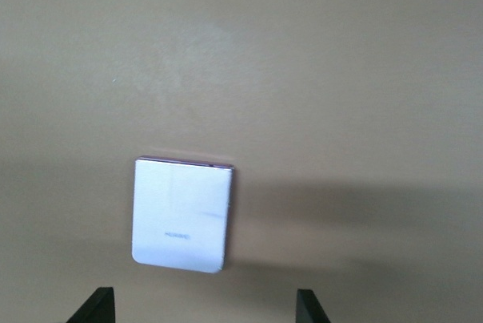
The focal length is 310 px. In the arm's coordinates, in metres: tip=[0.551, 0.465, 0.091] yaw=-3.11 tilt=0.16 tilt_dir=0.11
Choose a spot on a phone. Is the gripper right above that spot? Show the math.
Phone: pixel (184, 214)
Going straight down, the gripper lands at: (232, 242)
Offset right in the picture ≈ -0.034 m
Offset up in the picture ≈ 0.027 m
Picture right, in the arm's axes = (cos(yaw), sin(yaw)) = (cos(-3.11), sin(-3.11)) = (-1.000, -0.032)
Picture up, in the arm's axes = (-sin(yaw), cos(yaw)) = (0.032, -1.000)
Move = offset right * picture right + offset up * picture up = -0.034 * (-1.000, -0.032) + 0.027 * (0.032, -1.000) = (0.035, -0.026) m
New position = tip + move = (0.551, 0.465) + (0.035, -0.026) = (0.586, 0.439) m
Length of the move = sqrt(0.035^2 + (-0.026)^2) = 0.044 m
Lined up (within 0.02 m)? 0.044 >= 0.02, so no
